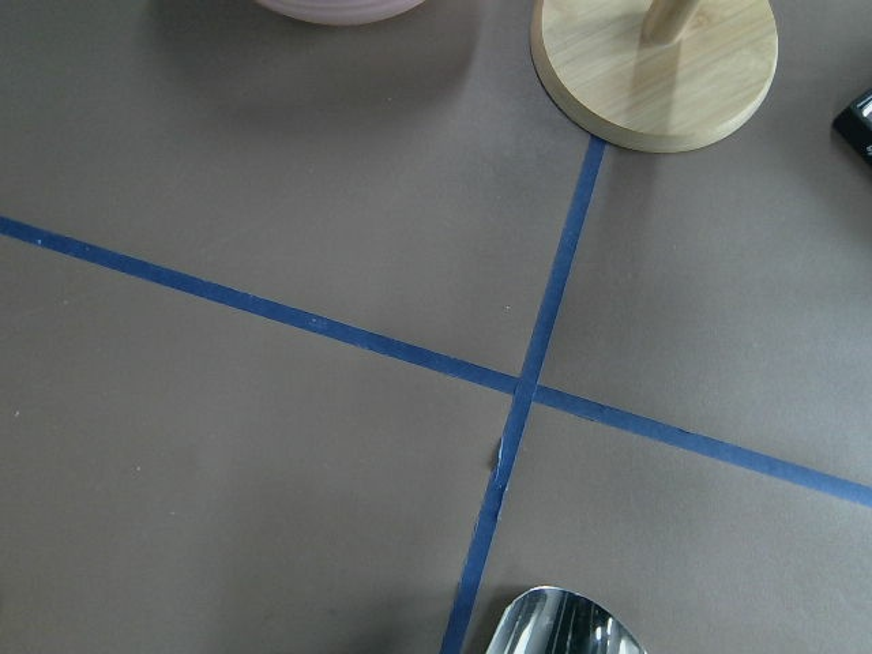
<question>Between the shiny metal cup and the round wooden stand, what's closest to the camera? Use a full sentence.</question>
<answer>Comparing the shiny metal cup with the round wooden stand, the nearer to the camera is the shiny metal cup.</answer>
